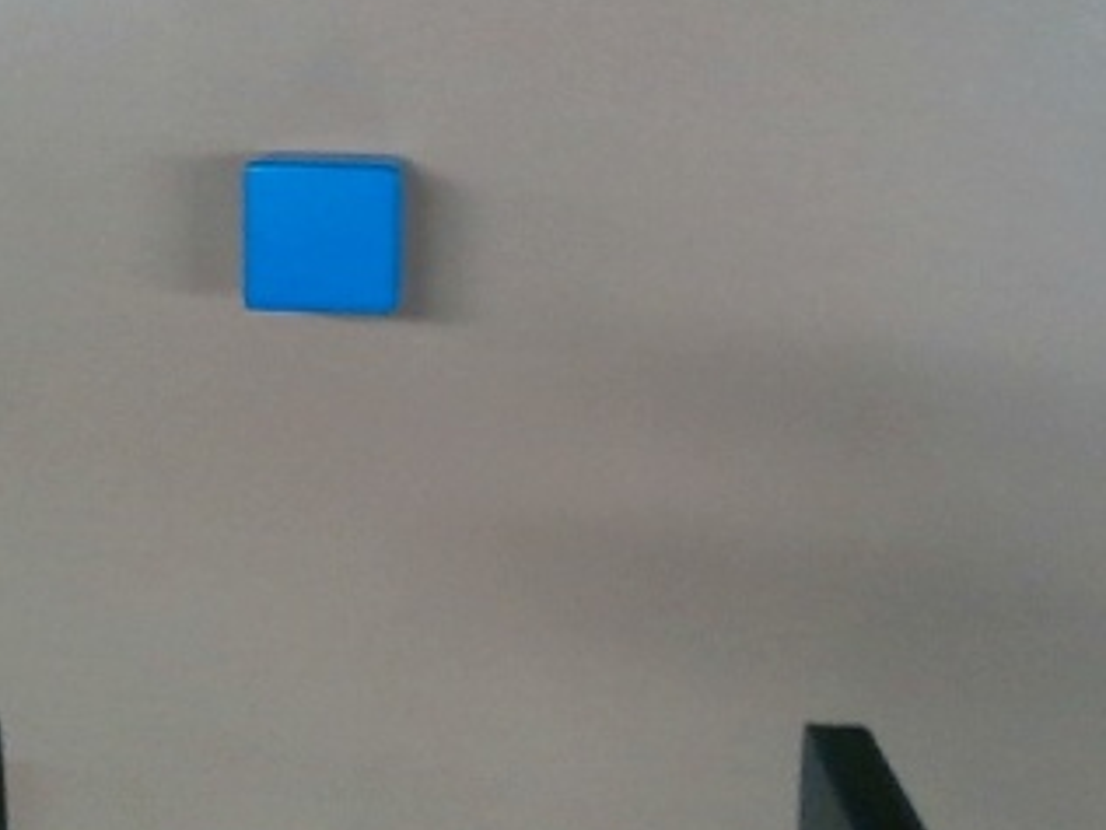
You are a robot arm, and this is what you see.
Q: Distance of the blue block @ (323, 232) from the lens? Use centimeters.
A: 44.2
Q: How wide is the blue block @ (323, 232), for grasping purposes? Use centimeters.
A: 5.7
